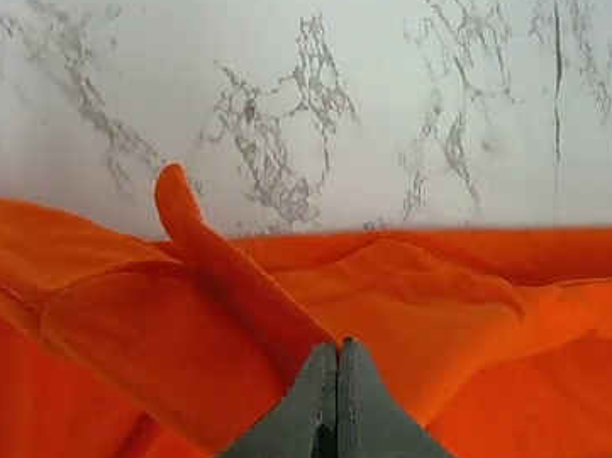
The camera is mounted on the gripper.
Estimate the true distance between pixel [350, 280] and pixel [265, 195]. 0.052 m
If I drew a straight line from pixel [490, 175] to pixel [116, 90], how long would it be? 0.190 m
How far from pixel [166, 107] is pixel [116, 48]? 0.029 m
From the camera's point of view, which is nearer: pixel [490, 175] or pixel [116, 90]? pixel [116, 90]
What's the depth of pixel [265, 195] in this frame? 0.290 m
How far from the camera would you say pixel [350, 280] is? 0.285 m
